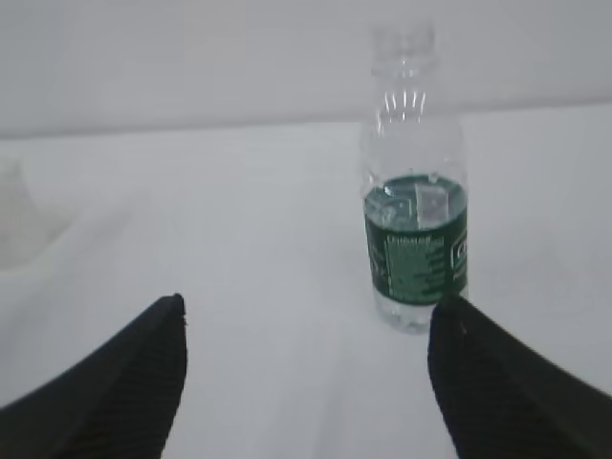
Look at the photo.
Along the viewing direction, how far away is the bottle @ [416, 207]? Tell me briefly.
Answer: 25.7 centimeters from the camera.
Can you tell how far the surface at [122, 37] is from the camera? Answer in a sentence.
Answer: That's 57.4 centimeters.
Taking depth into account, what's the distance between the surface at [306, 151] and the surface at [10, 240]? Tell me briefly.
Answer: Estimated: 29.8 centimeters.
Compute the depth of the surface at [10, 240] in camera coordinates. Tell me briefly.
Answer: Roughly 42.3 centimeters.
